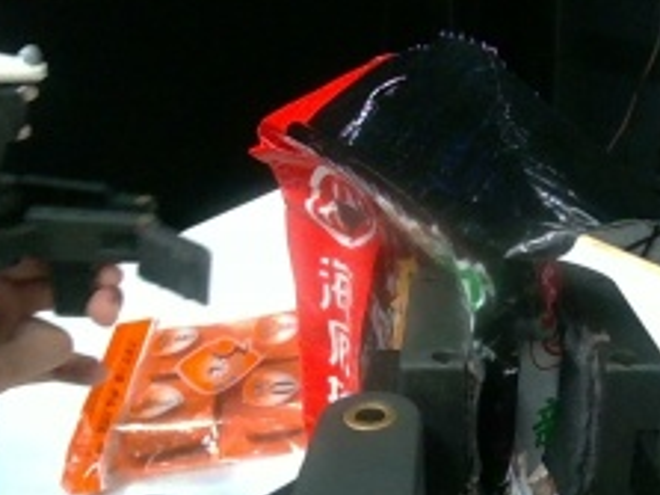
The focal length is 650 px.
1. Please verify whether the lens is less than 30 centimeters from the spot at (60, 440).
Nope.
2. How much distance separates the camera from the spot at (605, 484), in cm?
7.3 centimeters.
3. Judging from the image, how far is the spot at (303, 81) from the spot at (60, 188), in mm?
1272 millimeters.
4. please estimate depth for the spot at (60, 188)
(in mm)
295 millimeters.
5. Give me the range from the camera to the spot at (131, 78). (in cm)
128.4 centimeters.
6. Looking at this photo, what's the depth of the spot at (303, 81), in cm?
151.6 centimeters.
